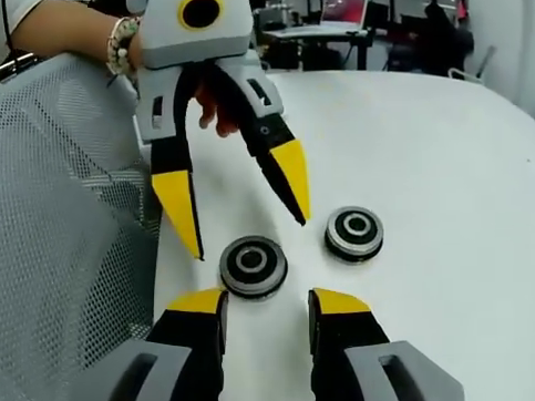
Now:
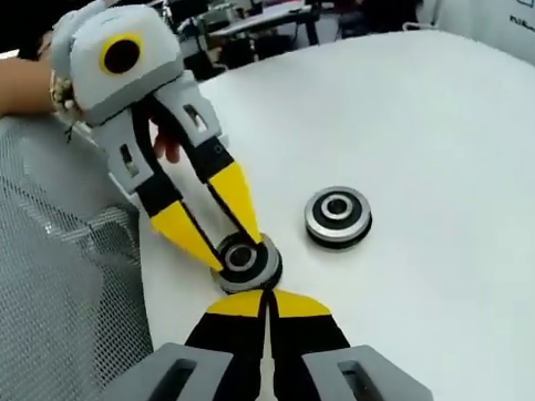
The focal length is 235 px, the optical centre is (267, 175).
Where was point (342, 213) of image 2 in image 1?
[360, 230]
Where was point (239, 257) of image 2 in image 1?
moved
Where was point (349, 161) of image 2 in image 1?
[374, 187]
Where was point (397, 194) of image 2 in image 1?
[409, 227]
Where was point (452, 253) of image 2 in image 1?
[443, 291]
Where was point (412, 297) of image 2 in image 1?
[401, 319]
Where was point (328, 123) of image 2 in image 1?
[363, 147]
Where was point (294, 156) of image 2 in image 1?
[326, 169]
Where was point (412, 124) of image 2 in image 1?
[437, 170]
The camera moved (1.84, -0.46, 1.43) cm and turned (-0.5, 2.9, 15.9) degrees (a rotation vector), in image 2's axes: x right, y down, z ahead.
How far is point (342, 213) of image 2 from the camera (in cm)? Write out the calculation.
In image 1: (360, 230)
Lens distortion: too large to triangulate
Depth ≈ 14.1 cm
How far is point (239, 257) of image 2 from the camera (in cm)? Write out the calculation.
In image 1: it moved, so can't triangulate
Depth ≈ 13.3 cm
